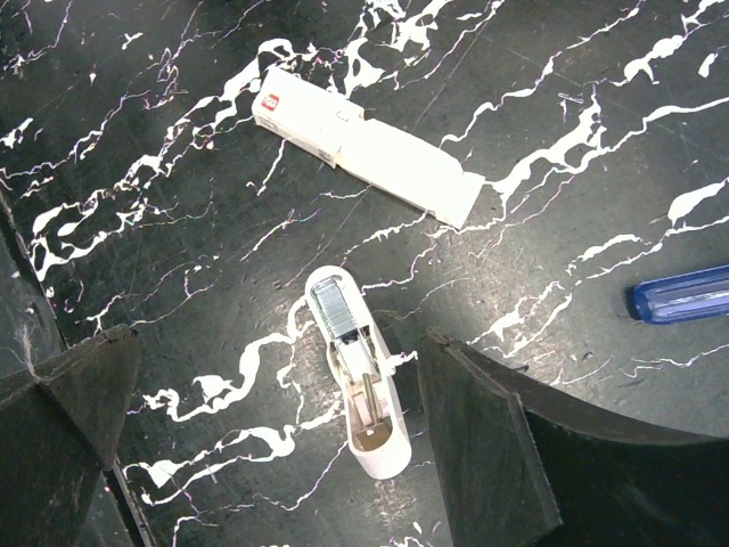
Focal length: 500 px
(1) What's the remaining forward stroke to the blue handle near 727,290?
Solution: about 0.046 m
(2) What's the lateral misalignment of the blue handle near 727,290 relative to the jaws?
Solution: right by 0.192 m
